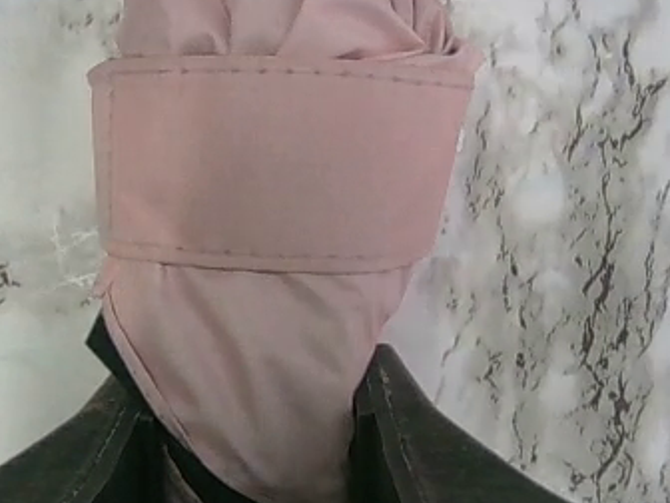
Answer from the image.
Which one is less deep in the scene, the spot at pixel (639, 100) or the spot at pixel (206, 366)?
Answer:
The spot at pixel (206, 366).
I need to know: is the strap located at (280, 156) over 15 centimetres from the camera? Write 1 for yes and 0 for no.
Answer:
0
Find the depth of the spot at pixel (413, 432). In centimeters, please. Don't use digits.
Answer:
Ten centimetres.
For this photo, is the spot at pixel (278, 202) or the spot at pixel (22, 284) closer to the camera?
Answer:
The spot at pixel (278, 202).
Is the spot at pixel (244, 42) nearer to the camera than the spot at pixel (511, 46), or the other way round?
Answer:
The spot at pixel (244, 42).
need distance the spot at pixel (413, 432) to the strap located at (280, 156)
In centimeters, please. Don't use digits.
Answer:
Four centimetres.
